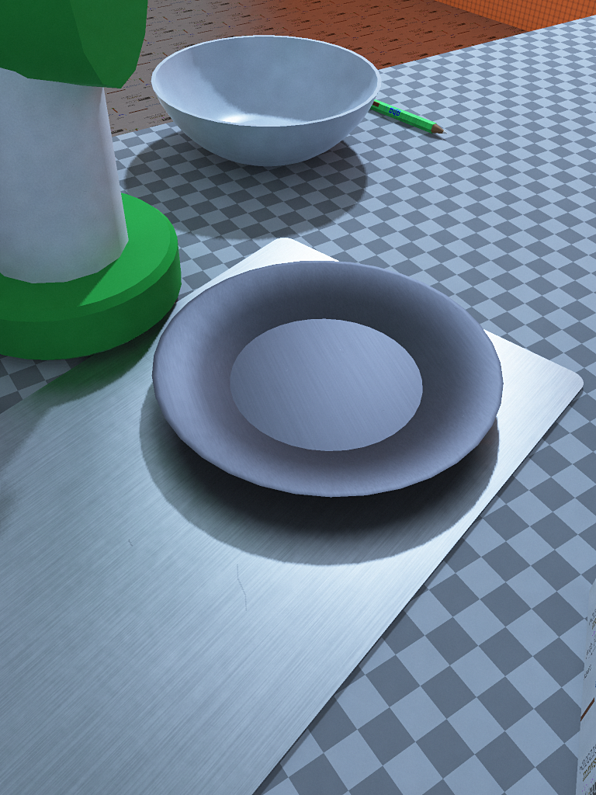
Question: Estimate the distance between the camera and the bowl at (266, 96). Round it. Reply in plain English.
Answer: The bowl at (266, 96) appears at a camera distance of 66 cm.

Question: Could you estimate how much farther pixel (178, 72) is from the camera than pixel (154, 387)? Round it. Reply in plain English.
Answer: The range offset of pixel (178, 72) beyond pixel (154, 387) is 24 cm.

Question: please estimate depth for the plate at (327, 378)
Round it. Reply in plain English.
Answer: From the lens, the plate at (327, 378) is about 41 cm away.

Question: What distance is pixel (306, 156) from the camera at? Round it. Reply in plain English.
Answer: From the lens, pixel (306, 156) is about 57 cm away.

